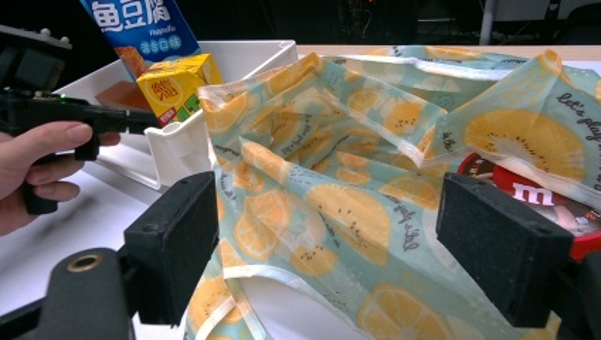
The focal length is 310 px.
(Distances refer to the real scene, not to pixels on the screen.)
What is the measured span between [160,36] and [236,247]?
0.315 m

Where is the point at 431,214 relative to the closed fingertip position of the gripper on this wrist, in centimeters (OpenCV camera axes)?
(4.9, 1.3, 2.2)

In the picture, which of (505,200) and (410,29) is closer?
(505,200)

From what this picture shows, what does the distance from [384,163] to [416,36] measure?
5.193ft

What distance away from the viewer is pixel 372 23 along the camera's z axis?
6.425ft

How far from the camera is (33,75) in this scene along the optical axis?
0.824ft

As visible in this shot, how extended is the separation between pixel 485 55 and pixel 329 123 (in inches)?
4.89

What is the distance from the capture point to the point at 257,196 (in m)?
0.214

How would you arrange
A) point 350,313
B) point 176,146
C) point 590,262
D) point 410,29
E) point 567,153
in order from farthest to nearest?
point 410,29 > point 176,146 > point 350,313 > point 567,153 > point 590,262

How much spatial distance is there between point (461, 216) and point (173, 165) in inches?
9.90

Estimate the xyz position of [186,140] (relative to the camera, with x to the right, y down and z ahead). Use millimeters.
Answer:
(-98, -25, 266)

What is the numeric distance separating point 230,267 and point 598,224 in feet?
0.588

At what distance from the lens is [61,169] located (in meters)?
0.279

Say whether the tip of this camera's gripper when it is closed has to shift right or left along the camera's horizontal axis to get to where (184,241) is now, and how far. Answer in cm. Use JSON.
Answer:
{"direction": "left", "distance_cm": 3.6}

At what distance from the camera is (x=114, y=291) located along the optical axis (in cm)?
5.1

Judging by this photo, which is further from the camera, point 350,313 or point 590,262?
point 350,313

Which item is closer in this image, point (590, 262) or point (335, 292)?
point (590, 262)

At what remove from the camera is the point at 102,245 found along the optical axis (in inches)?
11.15

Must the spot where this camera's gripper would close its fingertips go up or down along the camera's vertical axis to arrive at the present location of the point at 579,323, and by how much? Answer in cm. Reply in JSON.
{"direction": "down", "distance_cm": 2.3}

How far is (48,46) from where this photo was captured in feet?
0.845

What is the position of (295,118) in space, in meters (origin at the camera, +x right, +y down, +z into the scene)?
(-0.003, -0.042, 0.253)

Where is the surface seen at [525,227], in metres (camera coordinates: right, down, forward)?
(0.047, 0.012, 0.064)

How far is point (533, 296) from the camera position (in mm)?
65

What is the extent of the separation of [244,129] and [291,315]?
12.7 centimetres

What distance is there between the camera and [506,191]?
13.9 centimetres

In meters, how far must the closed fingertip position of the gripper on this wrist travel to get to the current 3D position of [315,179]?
0.049

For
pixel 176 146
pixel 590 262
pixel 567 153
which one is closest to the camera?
pixel 590 262
